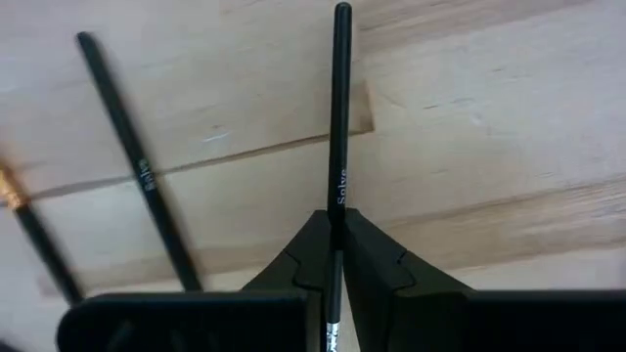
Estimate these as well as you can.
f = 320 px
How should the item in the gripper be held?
Gently, without bending it

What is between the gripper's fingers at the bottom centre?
A thin black stick with white lettering

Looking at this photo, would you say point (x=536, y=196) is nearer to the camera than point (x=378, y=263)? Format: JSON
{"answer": false}

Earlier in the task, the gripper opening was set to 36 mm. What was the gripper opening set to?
The gripper opening was set to 36 mm.

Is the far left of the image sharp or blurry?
Blurry

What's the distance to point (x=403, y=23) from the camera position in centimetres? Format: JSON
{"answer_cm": 11.0}

